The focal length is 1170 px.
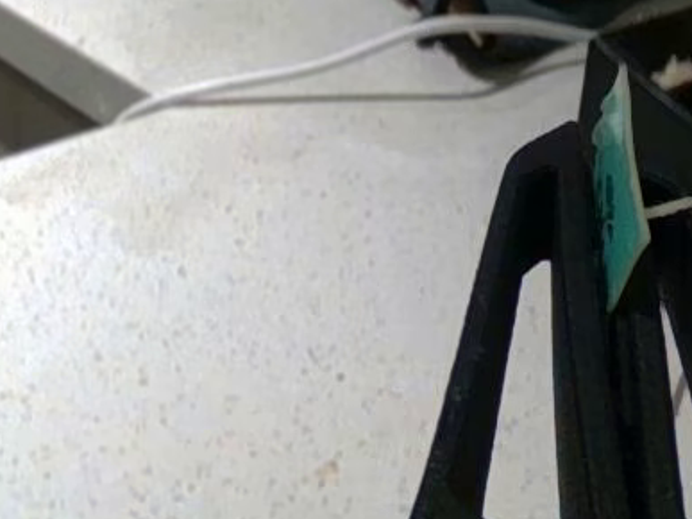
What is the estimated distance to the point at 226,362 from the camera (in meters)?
0.42

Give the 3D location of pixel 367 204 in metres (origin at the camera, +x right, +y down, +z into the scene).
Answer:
(0.011, -0.024, 0.513)

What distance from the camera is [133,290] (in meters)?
0.46

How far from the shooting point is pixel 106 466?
380 millimetres

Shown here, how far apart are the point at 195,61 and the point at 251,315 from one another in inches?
9.16

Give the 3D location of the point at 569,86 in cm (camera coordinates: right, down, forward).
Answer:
(12.1, -9.2, 61.8)

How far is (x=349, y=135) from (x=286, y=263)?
0.11 m

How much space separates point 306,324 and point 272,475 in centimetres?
7.8

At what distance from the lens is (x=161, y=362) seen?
1.384 ft

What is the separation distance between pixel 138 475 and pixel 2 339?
0.09m

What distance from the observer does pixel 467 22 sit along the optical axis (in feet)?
1.91

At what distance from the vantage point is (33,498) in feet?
1.21

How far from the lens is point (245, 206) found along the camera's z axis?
511mm

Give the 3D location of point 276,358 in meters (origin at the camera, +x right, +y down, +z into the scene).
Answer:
(-0.023, 0.035, 0.424)

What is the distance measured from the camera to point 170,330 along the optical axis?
0.44 meters

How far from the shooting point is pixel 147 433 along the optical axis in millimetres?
392

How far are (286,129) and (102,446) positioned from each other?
0.23 m
